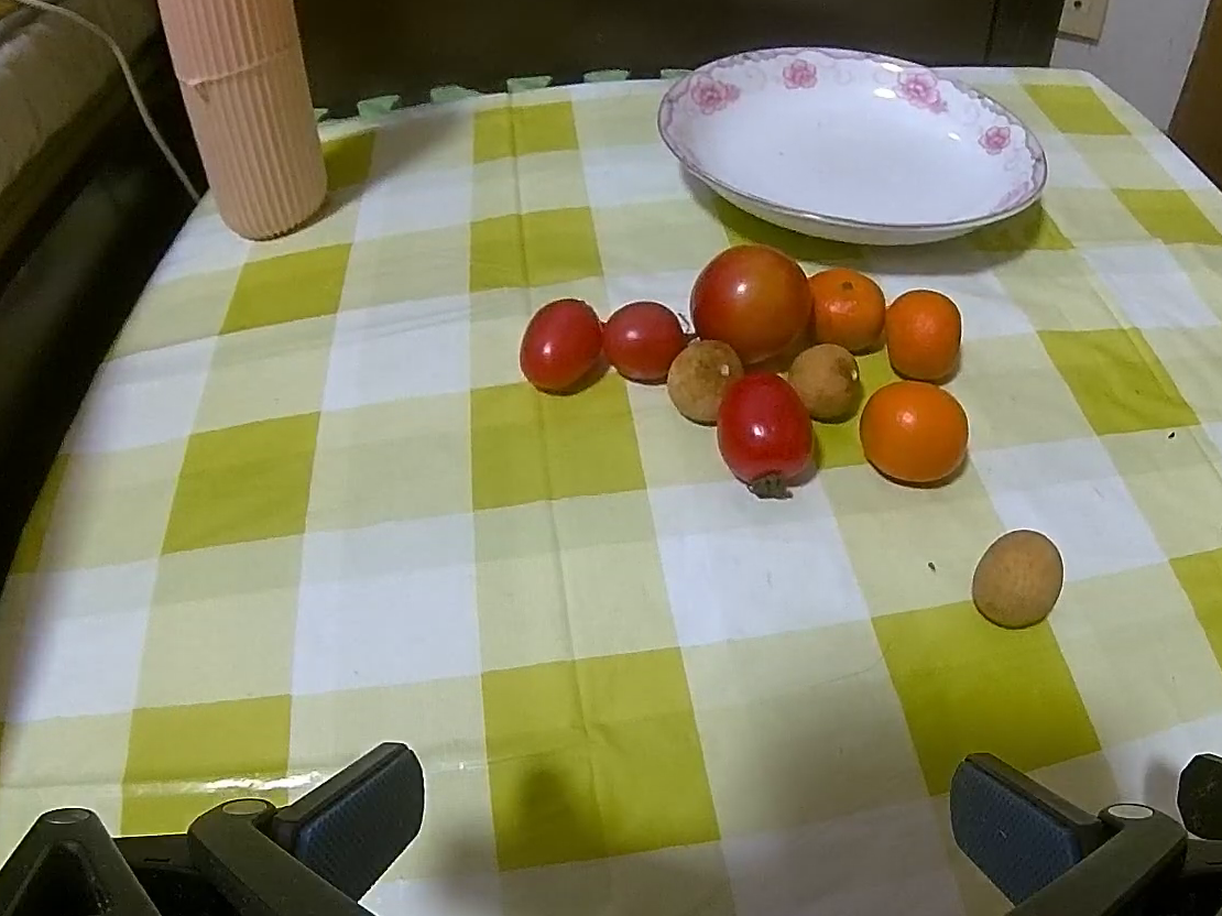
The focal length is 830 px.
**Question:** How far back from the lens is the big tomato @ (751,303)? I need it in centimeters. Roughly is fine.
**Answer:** 26 cm, roughly.

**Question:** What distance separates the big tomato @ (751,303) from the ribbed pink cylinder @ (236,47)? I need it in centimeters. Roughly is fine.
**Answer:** Looks like 24 cm.

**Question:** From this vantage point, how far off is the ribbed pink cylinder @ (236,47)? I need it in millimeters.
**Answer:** About 250 mm.

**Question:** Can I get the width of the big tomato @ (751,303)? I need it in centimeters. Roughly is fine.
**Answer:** 4 cm, roughly.

